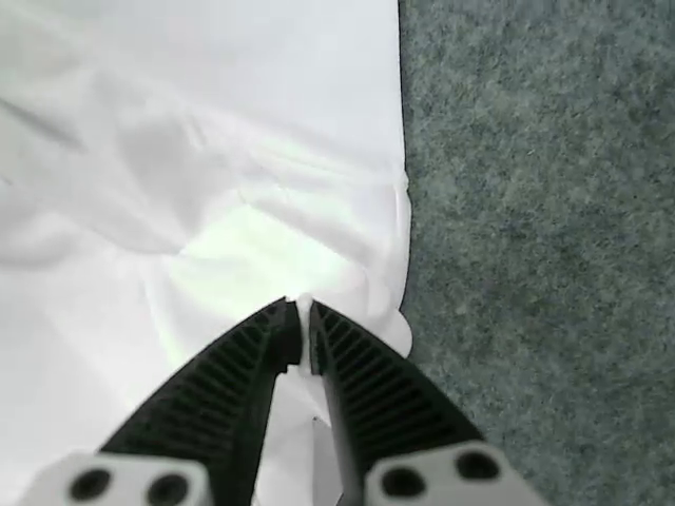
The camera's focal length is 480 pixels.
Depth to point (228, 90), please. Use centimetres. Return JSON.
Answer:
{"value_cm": 16.0}
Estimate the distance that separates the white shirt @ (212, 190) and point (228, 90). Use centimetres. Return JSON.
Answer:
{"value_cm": 3.4}
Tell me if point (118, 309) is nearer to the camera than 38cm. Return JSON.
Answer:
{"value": true}
